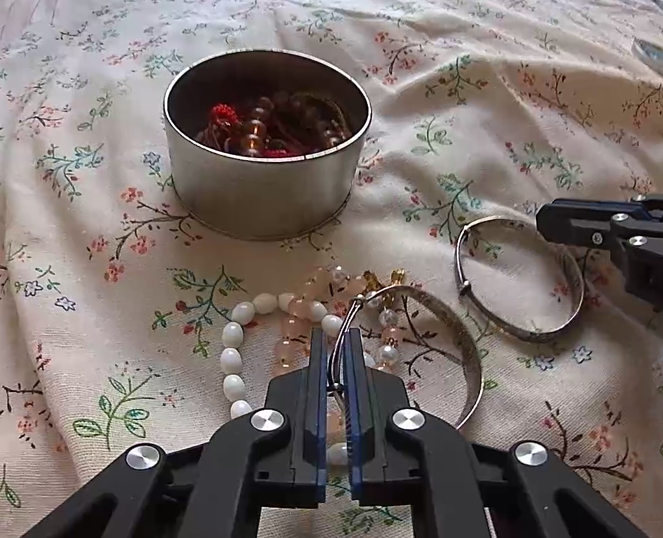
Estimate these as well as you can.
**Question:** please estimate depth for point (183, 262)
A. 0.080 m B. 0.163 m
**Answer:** B.

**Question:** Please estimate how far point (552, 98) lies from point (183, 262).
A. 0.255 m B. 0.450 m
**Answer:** A.

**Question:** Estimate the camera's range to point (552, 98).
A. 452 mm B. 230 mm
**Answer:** B.

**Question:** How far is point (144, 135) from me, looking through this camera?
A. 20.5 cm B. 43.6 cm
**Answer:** A.

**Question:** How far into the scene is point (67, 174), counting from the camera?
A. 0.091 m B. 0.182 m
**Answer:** B.

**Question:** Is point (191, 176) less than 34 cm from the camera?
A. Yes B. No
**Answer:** A.

